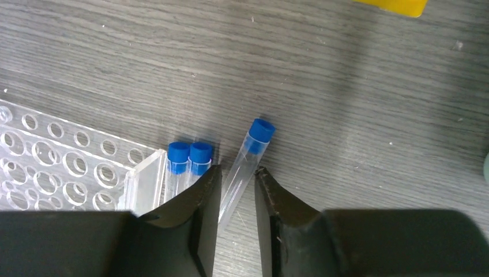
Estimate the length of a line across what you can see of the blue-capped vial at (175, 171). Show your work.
Physical size ≈ 1.4 cm
Edge pixels: (165, 171), (187, 173)
Apparent size = √((187 - 165)² + (173 - 171)²) = 22 px
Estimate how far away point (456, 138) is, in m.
0.126
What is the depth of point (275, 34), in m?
0.125
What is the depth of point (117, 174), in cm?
16.7
